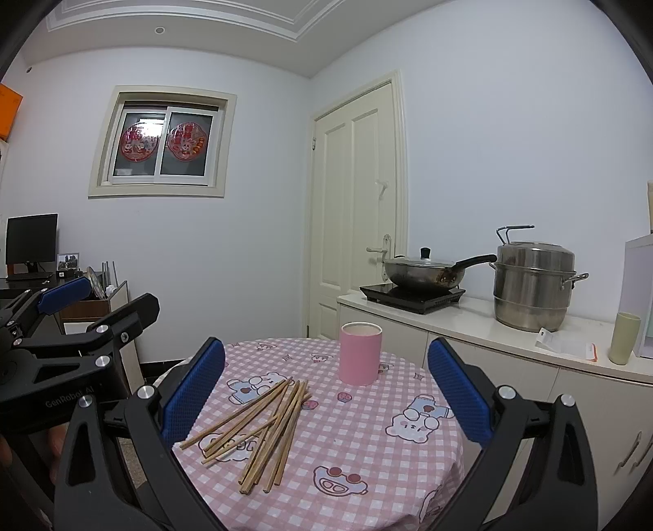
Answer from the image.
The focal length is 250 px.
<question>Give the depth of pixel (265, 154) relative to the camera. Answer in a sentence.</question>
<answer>From the viewpoint of this photo, pixel (265, 154) is 5.8 ft away.</answer>
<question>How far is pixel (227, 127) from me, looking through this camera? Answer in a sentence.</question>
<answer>The distance from the camera to pixel (227, 127) is 5.2 ft.</answer>
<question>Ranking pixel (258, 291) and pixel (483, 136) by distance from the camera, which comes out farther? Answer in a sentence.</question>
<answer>Looking at pixel (258, 291) and pixel (483, 136), the one further back is pixel (258, 291).</answer>
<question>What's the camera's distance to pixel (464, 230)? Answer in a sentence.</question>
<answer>Along the camera's viewing axis, pixel (464, 230) is 3.2 ft out.</answer>
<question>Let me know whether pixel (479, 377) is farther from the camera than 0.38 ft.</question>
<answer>No.</answer>
